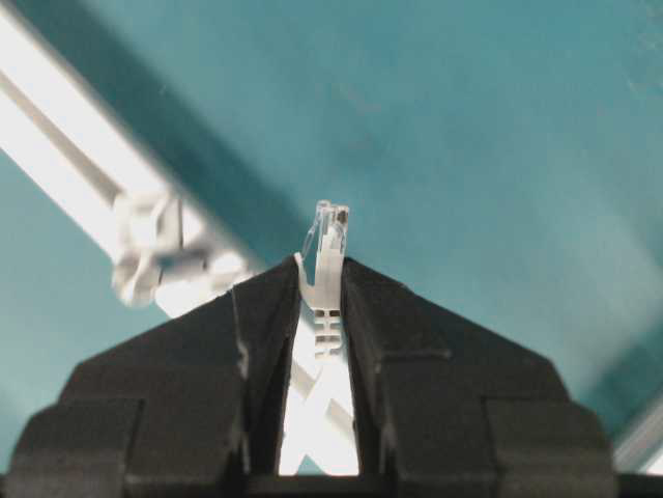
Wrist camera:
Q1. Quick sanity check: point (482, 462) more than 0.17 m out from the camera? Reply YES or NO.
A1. NO

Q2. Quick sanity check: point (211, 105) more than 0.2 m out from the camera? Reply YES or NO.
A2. YES

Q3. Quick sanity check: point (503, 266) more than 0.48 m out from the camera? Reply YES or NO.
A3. NO

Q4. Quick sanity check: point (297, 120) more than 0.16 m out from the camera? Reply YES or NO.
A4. YES

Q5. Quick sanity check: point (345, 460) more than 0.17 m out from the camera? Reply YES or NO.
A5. YES

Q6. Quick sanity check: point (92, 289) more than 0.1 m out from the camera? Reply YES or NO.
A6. YES

